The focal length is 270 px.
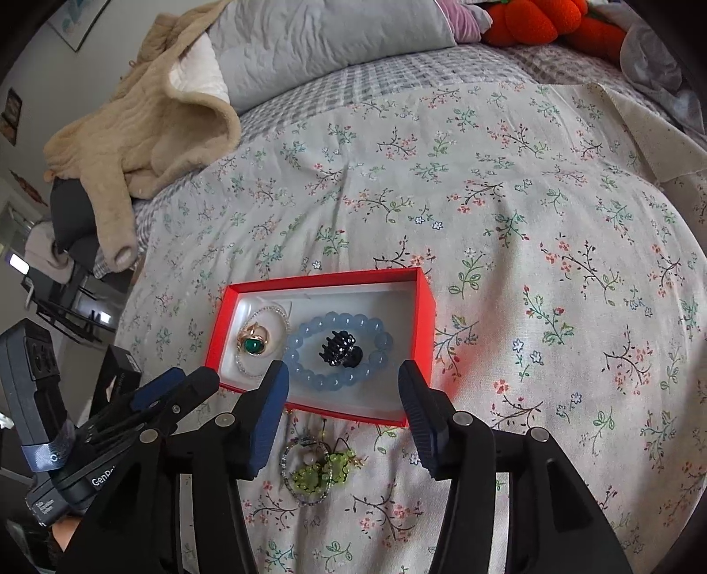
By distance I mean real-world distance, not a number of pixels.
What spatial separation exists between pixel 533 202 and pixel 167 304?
1.675 feet

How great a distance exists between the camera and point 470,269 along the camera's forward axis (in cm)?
20.7

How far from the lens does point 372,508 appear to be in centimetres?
15.6

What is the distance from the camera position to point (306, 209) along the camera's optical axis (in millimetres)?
338

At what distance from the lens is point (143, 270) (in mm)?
534

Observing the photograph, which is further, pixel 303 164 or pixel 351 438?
pixel 303 164

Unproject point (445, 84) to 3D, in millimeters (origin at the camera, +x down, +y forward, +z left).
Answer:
(-315, 285, -145)

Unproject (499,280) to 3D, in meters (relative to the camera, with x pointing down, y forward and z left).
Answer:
(-0.015, 0.189, -0.120)

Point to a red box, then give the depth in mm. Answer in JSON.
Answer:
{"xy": [423, 305], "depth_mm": 161}

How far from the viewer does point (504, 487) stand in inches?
5.05

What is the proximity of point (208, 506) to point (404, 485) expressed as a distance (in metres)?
0.161

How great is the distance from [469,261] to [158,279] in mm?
527

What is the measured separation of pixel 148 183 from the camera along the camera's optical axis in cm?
71.7

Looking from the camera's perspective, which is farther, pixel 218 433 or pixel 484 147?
pixel 484 147

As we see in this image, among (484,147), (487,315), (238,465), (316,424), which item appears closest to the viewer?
(238,465)

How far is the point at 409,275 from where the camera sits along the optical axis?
16.7cm

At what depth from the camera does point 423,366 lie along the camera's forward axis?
0.530 ft

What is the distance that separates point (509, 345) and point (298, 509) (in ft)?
0.706

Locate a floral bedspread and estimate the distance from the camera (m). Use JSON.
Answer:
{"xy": [508, 230], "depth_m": 0.198}
